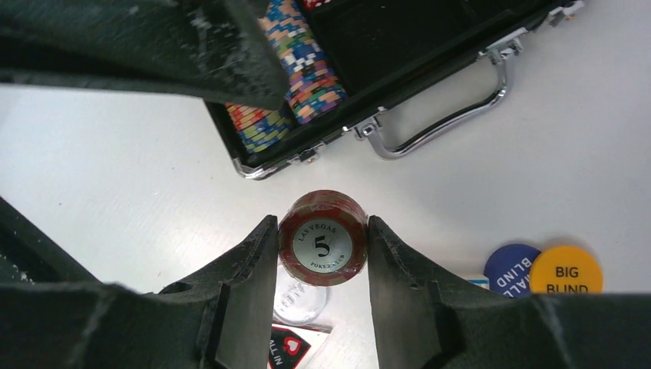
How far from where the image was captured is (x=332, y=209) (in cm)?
13.5

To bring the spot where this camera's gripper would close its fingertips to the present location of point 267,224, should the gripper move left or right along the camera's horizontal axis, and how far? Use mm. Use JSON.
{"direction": "left", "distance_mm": 21}

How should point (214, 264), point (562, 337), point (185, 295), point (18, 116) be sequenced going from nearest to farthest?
point (562, 337)
point (185, 295)
point (214, 264)
point (18, 116)

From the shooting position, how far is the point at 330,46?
25.2 centimetres

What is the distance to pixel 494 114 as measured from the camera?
9.69 inches

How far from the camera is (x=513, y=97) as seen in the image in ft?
0.801

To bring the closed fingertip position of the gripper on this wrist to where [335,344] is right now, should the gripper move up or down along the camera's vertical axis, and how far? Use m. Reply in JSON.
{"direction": "down", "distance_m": 0.108}

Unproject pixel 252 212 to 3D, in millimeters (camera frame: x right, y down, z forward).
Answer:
(-62, 23, 273)

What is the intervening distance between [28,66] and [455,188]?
0.241 meters

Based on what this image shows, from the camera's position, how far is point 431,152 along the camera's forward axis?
252 mm

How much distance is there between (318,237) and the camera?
0.452ft

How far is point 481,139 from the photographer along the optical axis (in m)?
0.247

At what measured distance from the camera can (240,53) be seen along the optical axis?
0.086m

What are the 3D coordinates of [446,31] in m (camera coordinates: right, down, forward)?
(0.088, -0.114, 0.246)

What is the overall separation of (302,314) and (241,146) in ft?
0.453

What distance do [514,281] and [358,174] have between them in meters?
0.137

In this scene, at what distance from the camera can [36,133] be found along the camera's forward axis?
1.020ft

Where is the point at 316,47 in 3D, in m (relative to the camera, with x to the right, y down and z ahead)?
(-0.008, -0.096, 0.232)

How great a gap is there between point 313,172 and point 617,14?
0.814ft

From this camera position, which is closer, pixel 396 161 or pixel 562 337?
pixel 562 337

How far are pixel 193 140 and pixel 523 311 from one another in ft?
0.952

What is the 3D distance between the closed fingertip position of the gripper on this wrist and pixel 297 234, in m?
0.017

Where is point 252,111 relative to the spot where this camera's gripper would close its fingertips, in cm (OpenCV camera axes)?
(-5.1, -6.8, 8.2)

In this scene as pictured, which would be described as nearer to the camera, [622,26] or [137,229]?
[622,26]

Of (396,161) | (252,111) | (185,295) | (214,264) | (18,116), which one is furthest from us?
(18,116)

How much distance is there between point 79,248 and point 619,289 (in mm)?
436

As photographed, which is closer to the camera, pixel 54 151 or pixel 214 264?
pixel 214 264
